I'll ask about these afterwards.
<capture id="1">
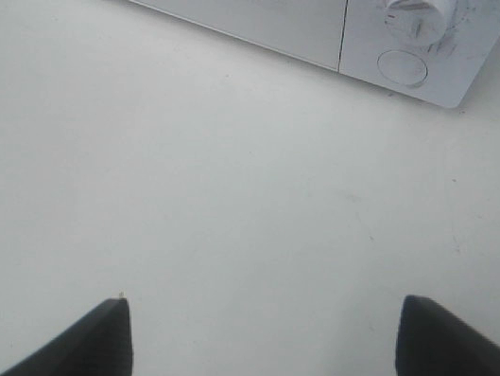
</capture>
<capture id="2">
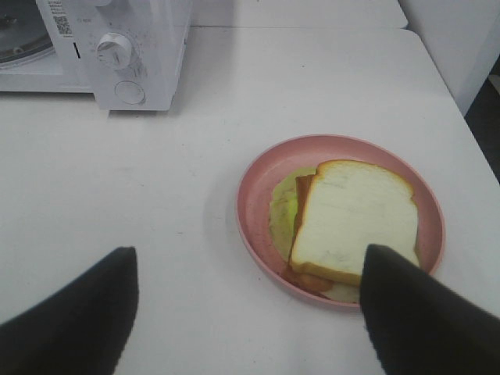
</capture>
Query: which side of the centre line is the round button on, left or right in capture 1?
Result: right
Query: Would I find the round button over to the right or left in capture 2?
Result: left
